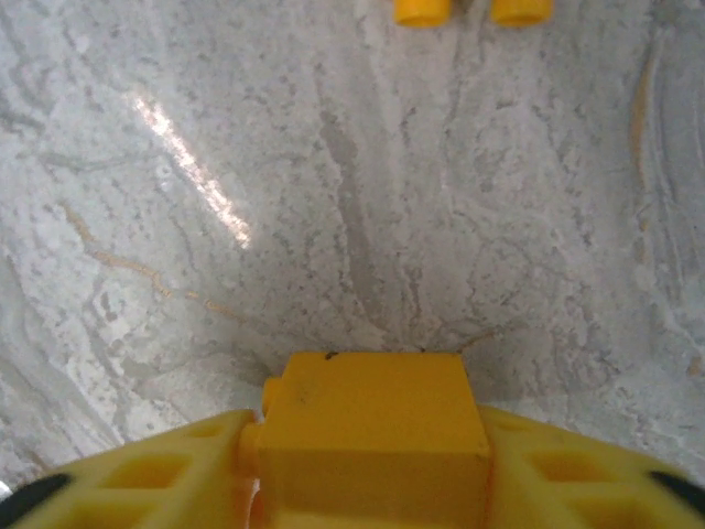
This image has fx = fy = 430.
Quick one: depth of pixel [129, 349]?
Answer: approx. 4.0in
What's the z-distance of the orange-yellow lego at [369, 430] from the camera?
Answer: approx. 2.7in
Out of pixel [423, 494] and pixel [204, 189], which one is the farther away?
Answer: pixel [204, 189]
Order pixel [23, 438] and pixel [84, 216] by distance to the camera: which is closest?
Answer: pixel [84, 216]
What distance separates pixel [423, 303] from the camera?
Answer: approx. 3.7in
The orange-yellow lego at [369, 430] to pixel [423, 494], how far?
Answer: approx. 0.5in
